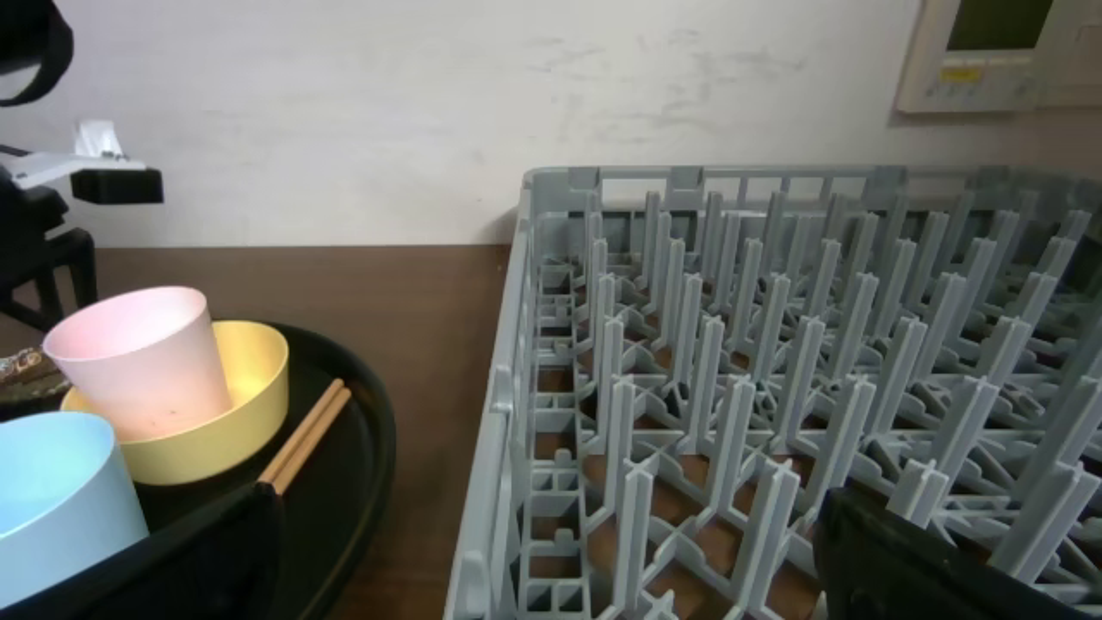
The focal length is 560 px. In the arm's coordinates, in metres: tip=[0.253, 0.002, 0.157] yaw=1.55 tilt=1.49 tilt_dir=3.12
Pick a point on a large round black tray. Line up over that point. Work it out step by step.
Large round black tray: pixel (250, 551)
Going straight down, the gripper lands: below the image
Gap right in the image ≈ -0.046 m
Gap up in the image ≈ -0.010 m (as if seen from straight overhead; perspective puts the point's pixel above the landing spot)
Image right, in the arm's axes = (cos(yaw), sin(yaw)) = (cos(1.55), sin(1.55)) = (0.021, 1.000)
Image up, in the arm's axes = (-sin(yaw), cos(yaw)) = (-1.000, 0.021)
Move = gap right × image right + gap up × image up = -0.046 × (0.021, 1.000) + (-0.010) × (-1.000, 0.021) = (0.009, -0.046) m
Goal = tip + move = (0.253, 0.002) + (0.009, -0.046) = (0.262, -0.044) m
Length of the move = √(0.009² + (-0.046)²) = 0.047 m
Lined up already (within 0.02 m)? 0.047 ≥ 0.02, so no
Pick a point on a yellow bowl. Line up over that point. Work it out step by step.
Yellow bowl: pixel (174, 458)
Going straight down, the gripper lands: below the image
Gap right in the image ≈ -0.206 m
Gap up in the image ≈ 0.158 m
Image right, in the arm's axes = (cos(yaw), sin(yaw)) = (cos(1.55), sin(1.55)) = (0.021, 1.000)
Image up, in the arm's axes = (-sin(yaw), cos(yaw)) = (-1.000, 0.021)
Move = gap right × image right + gap up × image up = -0.206 × (0.021, 1.000) + 0.158 × (-1.000, 0.021) = (-0.162, -0.203) m
Goal = tip + move = (0.253, 0.002) + (-0.162, -0.203) = (0.091, -0.201) m
Length of the move = √((-0.162)² + (-0.203)²) = 0.260 m
Lined up already (within 0.02 m)? 0.260 ≥ 0.02, so no
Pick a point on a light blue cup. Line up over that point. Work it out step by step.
Light blue cup: pixel (71, 510)
Going straight down, the gripper lands: below the image
Gap right in the image ≈ -0.180 m
Gap up in the image ≈ 0.077 m
Image right, in the arm's axes = (cos(yaw), sin(yaw)) = (cos(1.55), sin(1.55)) = (0.021, 1.000)
Image up, in the arm's axes = (-sin(yaw), cos(yaw)) = (-1.000, 0.021)
Move = gap right × image right + gap up × image up = -0.180 × (0.021, 1.000) + 0.077 × (-1.000, 0.021) = (-0.081, -0.178) m
Goal = tip + move = (0.253, 0.002) + (-0.081, -0.178) = (0.172, -0.176) m
Length of the move = √((-0.081)² + (-0.178)²) = 0.196 m
Lined up already (within 0.02 m)? 0.196 ≥ 0.02, so no
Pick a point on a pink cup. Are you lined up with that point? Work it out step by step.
Pink cup: pixel (140, 353)
Going straight down, the gripper lands: below the image
Gap right in the image ≈ -0.214 m
Gap up in the image ≈ 0.174 m
Image right, in the arm's axes = (cos(yaw), sin(yaw)) = (cos(1.55), sin(1.55)) = (0.021, 1.000)
Image up, in the arm's axes = (-sin(yaw), cos(yaw)) = (-1.000, 0.021)
Move = gap right × image right + gap up × image up = -0.214 × (0.021, 1.000) + 0.174 × (-1.000, 0.021) = (-0.178, -0.210) m
Goal = tip + move = (0.253, 0.002) + (-0.178, -0.210) = (0.075, -0.208) m
Length of the move = √((-0.178)² + (-0.210)²) = 0.275 m
Lined up (within 0.02 m)? 0.275 ≥ 0.02, so no
